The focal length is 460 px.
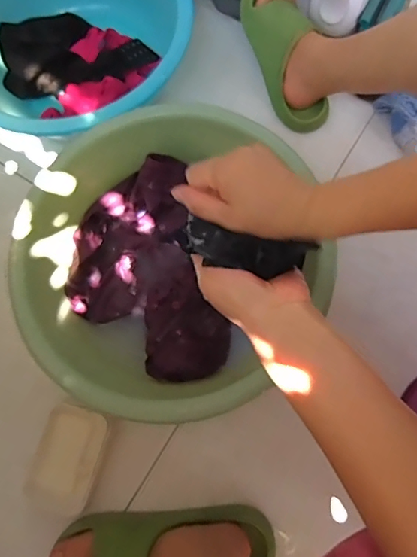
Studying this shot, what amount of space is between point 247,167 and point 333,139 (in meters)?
0.421

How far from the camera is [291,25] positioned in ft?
2.122

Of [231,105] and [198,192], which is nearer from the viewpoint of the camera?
[198,192]

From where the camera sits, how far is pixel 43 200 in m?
0.594

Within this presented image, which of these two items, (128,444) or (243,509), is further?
(128,444)

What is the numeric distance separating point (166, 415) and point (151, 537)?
0.150 m

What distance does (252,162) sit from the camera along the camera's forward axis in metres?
0.372

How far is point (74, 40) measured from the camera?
0.740 meters

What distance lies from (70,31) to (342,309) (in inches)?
24.89

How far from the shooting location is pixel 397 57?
0.500 m

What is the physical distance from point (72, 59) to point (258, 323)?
562mm

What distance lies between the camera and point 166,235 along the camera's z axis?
0.665 meters

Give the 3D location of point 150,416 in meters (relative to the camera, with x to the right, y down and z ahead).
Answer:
(-0.061, 0.146, 0.527)

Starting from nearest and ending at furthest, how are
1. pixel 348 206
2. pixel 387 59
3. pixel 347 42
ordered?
pixel 348 206 < pixel 387 59 < pixel 347 42

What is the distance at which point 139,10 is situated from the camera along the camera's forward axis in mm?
753

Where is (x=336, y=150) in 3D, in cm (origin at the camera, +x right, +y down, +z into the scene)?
(21.3, -21.0, 73.0)

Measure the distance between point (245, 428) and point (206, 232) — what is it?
427 millimetres

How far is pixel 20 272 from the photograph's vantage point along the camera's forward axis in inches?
22.28

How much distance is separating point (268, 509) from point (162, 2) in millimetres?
788

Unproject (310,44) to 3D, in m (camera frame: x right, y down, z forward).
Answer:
(0.147, -0.335, 0.621)

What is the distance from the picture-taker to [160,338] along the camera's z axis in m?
0.615

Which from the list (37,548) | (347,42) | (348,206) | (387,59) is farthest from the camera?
(37,548)
